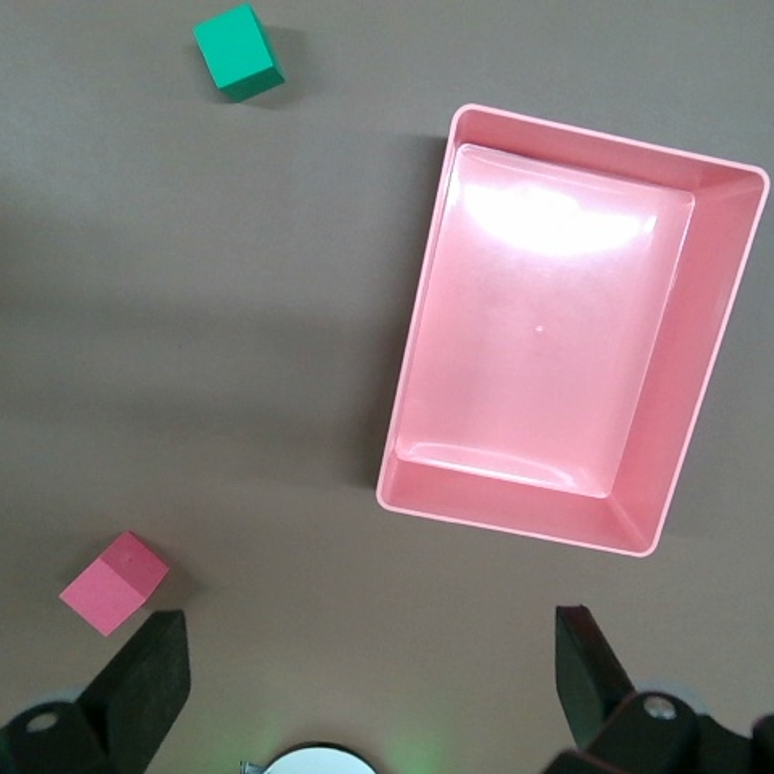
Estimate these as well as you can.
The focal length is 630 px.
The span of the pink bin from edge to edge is twenty-five centimetres.
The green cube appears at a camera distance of forty-nine centimetres.
